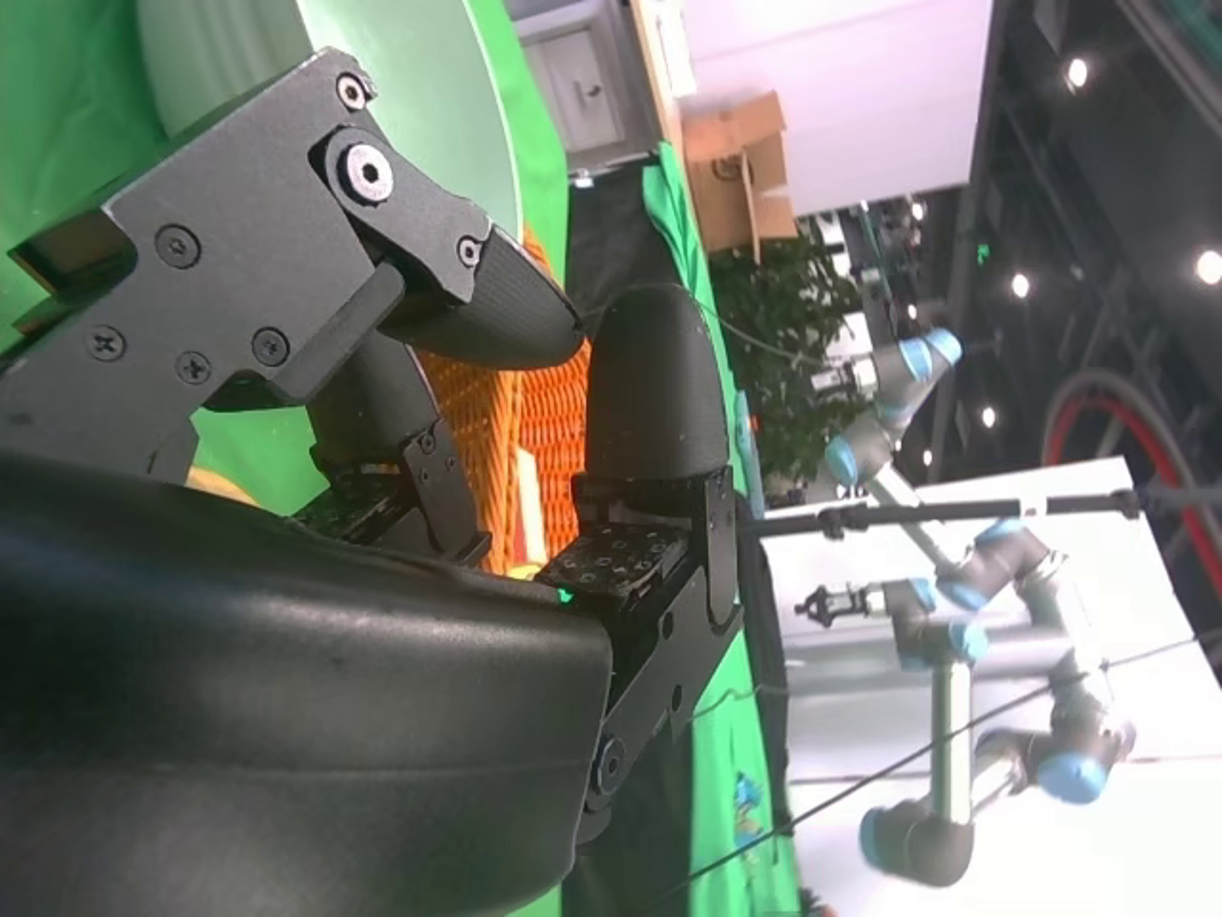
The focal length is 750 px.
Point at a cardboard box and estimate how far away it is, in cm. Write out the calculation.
Position in the image: (732, 148)
Edges: (730, 110), (752, 253)
Apparent span = √((752 − 730)² + (253 − 110)²) = 145 px
Actual span ≈ 50.0 cm
Distance from the camera = focal length × actual span ÷ apparent span = 750 × 50.0 ÷ 145 = 258.6 cm
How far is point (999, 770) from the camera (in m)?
1.563
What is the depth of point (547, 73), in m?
2.268
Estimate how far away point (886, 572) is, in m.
2.191
